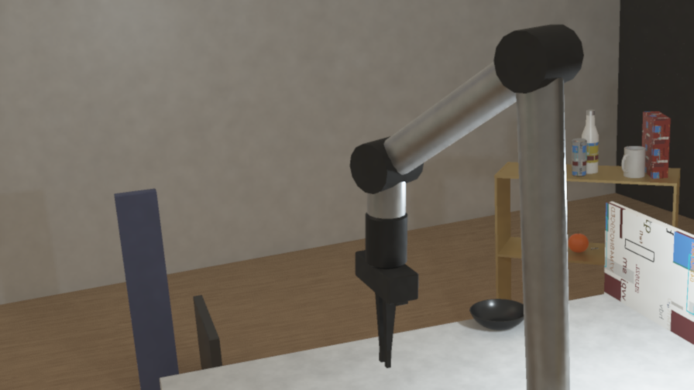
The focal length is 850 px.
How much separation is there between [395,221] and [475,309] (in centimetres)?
113.0

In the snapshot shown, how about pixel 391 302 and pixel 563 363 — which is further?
pixel 391 302

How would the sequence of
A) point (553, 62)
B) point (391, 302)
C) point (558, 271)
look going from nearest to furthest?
point (553, 62) → point (558, 271) → point (391, 302)

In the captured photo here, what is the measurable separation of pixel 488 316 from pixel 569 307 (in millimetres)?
228

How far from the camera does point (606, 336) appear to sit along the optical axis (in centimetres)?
208.3

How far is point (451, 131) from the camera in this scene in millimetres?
1032

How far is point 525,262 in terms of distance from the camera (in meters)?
0.99

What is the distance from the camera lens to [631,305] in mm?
2230

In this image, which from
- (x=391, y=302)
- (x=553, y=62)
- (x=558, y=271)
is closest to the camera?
(x=553, y=62)

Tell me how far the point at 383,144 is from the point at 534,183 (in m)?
0.24

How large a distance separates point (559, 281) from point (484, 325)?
1.18m

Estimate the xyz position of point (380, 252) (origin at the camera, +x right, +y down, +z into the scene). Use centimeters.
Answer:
(4.6, 7.9, 116.0)

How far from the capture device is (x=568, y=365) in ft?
3.33

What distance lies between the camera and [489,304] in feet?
7.34

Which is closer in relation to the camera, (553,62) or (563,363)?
(553,62)

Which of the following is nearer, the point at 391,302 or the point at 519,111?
the point at 519,111

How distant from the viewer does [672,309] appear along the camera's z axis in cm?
206.6

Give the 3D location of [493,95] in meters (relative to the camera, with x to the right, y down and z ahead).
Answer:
(0.167, -0.113, 0.969)

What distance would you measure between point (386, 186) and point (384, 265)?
11.7 cm

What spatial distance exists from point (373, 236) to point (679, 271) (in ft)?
3.78

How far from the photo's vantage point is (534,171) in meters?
0.95

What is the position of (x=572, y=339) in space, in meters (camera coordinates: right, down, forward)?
(0.549, 0.352, 2.078)

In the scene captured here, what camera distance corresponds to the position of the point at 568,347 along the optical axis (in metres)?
1.01
